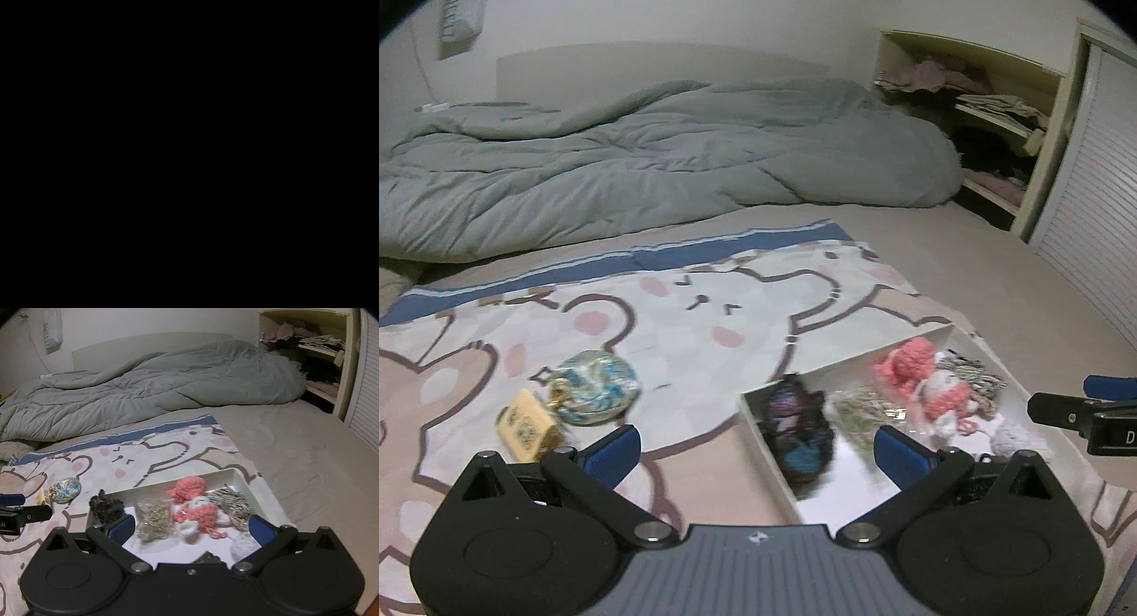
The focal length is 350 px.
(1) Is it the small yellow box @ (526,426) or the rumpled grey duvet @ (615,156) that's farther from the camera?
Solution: The rumpled grey duvet.
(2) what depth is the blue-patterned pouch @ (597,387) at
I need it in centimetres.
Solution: Approx. 31.8 cm.
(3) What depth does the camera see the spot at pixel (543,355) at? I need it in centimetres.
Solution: Approx. 35.7 cm.
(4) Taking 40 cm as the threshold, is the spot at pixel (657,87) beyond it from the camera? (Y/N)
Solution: Y.
